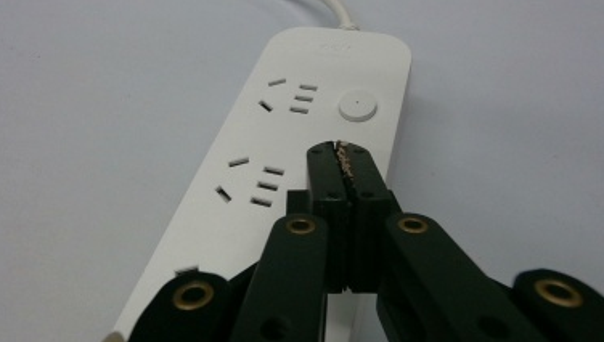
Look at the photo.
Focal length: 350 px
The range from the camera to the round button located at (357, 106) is 0.132m.
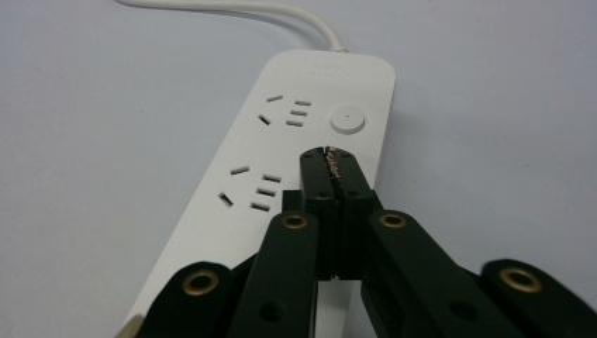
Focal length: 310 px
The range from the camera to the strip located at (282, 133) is 0.132m.
